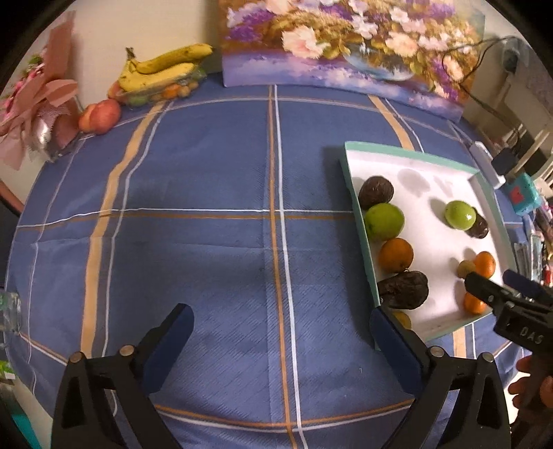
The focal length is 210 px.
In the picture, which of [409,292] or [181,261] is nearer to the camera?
[409,292]

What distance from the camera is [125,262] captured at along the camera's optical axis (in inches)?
7.41

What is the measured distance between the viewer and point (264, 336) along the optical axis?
0.563 feet

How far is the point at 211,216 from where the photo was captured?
213mm

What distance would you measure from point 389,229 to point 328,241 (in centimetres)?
6.2

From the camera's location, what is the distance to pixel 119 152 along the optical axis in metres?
0.251

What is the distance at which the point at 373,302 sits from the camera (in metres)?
0.185

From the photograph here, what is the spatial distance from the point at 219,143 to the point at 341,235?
0.195 metres

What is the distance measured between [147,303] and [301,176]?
0.217m

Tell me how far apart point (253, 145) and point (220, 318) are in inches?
8.23

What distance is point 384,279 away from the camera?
191 mm

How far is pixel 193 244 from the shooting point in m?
0.201

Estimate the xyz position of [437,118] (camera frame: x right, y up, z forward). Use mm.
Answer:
(384, 304, 341)

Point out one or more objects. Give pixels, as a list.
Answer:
- pink bouquet (37,110)
- apple (100,115)

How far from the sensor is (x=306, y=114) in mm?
283

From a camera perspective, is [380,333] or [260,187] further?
[260,187]

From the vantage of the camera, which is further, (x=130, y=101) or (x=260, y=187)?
(x=130, y=101)

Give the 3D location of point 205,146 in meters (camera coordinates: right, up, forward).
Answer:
(-0.100, 0.129, 0.251)
